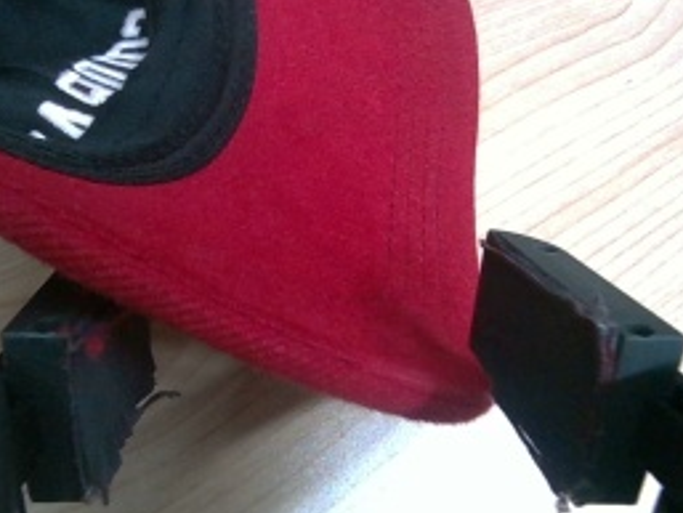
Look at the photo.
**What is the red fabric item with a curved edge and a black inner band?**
A cap

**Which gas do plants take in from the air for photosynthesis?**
Carbon dioxide

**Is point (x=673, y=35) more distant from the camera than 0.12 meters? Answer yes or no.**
Yes

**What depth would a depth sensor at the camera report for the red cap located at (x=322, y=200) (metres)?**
The camera is separated from the red cap located at (x=322, y=200) by 0.146 meters.

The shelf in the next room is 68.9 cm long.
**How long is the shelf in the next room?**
The shelf in the next room is 68.9 cm long.

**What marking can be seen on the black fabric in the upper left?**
White lettering

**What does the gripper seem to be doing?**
Picking up or placing a cap

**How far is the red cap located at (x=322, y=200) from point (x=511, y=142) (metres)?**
The estimated distance from point (x=511, y=142) to the red cap located at (x=322, y=200) is 0.075 meters.

